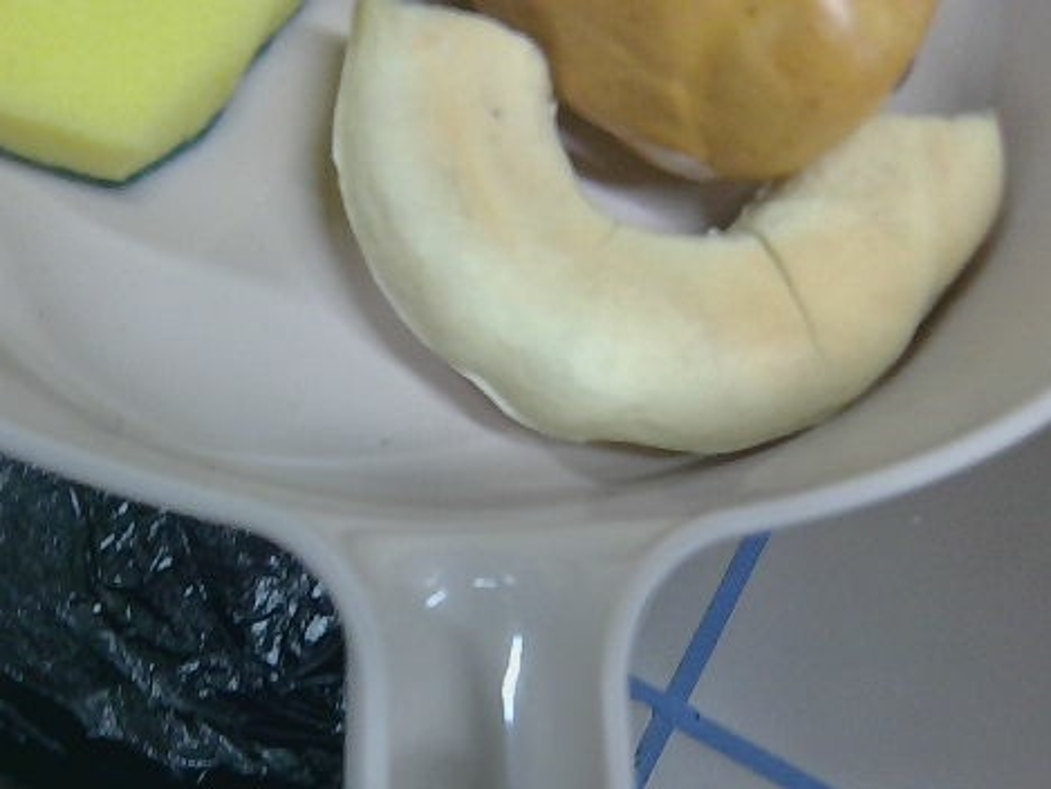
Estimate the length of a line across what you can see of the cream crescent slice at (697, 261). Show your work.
Physical span ~ 9.2 cm
Edges: (340, 192), (930, 307)
Span in the image = sqrt((930 - 340)**2 + (307 - 192)**2) = 601 px
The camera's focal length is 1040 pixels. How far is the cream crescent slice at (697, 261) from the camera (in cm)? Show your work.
Depth = focal length * physical span / span in the image = 1040 * 9.2 / 601 = 15.9 cm
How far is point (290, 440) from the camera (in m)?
0.17
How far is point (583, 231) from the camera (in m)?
0.15
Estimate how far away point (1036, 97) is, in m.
0.17
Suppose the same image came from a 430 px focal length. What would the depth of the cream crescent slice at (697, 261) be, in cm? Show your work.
Depth = focal length * physical span / span in the image = 430 * 9.2 / 601 = 6.6 cm
